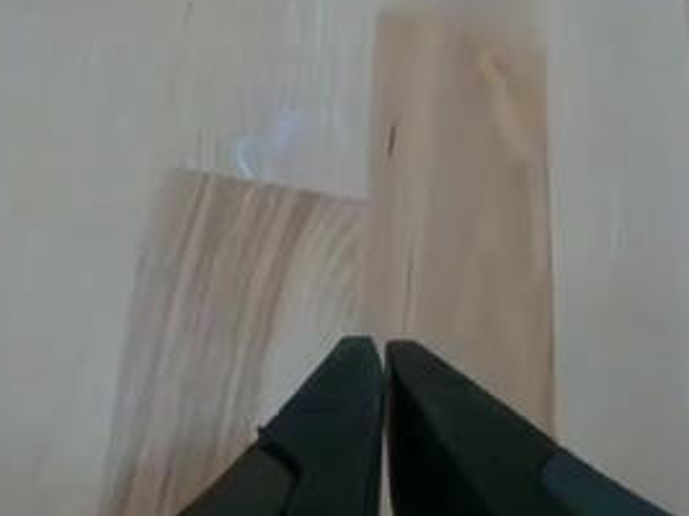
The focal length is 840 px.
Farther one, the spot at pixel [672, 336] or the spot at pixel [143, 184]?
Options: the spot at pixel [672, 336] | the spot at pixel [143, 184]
the spot at pixel [672, 336]
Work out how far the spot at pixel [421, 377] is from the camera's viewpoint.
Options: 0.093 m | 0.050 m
0.093 m
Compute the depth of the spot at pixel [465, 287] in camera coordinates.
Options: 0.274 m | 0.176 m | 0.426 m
0.176 m
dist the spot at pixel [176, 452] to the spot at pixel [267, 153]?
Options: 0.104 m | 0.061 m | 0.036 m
0.061 m
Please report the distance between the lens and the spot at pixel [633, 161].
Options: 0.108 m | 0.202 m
0.202 m
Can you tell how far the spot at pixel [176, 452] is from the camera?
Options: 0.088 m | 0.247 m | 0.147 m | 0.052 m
0.147 m
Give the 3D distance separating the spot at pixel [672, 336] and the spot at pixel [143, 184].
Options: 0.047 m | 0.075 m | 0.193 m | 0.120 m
0.120 m
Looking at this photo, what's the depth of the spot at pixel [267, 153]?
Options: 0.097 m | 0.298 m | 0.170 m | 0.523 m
0.170 m
